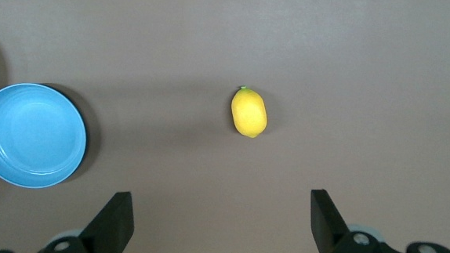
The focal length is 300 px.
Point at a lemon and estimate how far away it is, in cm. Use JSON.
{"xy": [248, 106], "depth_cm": 52.6}
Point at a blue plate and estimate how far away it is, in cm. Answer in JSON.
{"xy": [38, 129], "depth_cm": 57.1}
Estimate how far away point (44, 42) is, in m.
0.56
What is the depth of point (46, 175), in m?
0.57
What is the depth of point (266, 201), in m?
0.60
